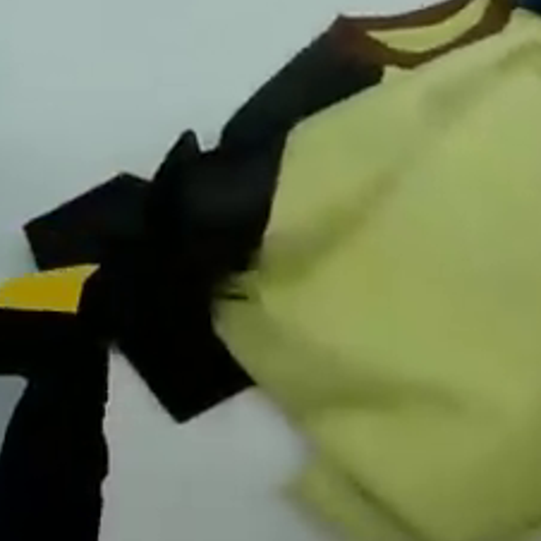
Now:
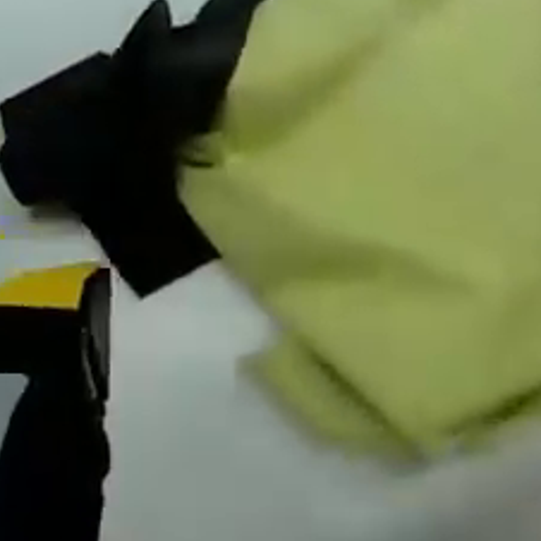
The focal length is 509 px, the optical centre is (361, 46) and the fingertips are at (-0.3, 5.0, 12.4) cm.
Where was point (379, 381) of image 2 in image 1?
[409, 500]
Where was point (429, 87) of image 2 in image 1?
[458, 204]
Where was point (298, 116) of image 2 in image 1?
[329, 244]
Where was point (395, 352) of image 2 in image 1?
[425, 473]
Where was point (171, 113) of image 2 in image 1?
[206, 249]
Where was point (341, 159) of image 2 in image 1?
[373, 287]
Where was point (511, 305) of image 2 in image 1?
[537, 426]
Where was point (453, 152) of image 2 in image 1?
[482, 273]
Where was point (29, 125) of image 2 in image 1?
[58, 251]
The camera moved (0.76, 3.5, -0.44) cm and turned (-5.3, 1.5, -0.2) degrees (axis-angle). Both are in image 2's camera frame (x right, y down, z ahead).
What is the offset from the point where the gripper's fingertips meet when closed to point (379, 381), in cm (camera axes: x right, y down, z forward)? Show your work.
In image 1: (409, 500)
Lens distortion: too large to triangulate
Depth ≈ 14.5 cm
Right of the camera ≈ 0.6 cm
Down from the camera ≈ 11.3 cm
Offset = (right, down, depth) - fingertips = (0.6, 11.3, 14.5) - (-0.3, 5.0, 12.4) = (0.9, 6.3, 2.1) cm
Would closing now pinch that exact spot? no
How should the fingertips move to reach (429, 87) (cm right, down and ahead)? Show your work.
In image 1: (458, 204)
Lens distortion: too large to triangulate
Depth ≈ 24.2 cm
Right of the camera = (x - centre x) × depth / focal length = (429 - 361) × 24.2 / 509 = 3.2 cm
Down from the camera = (y - centre y) × depth / focal length = (87 - 46) × 24.2 / 509 = 1.9 cm
Offset = (right, down, depth) - fingertips = (3.2, 1.9, 24.2) - (-0.3, 5.0, 12.4) = (3.5, -3.1, 11.8) cm
Would closing now pinch that exact spot? no
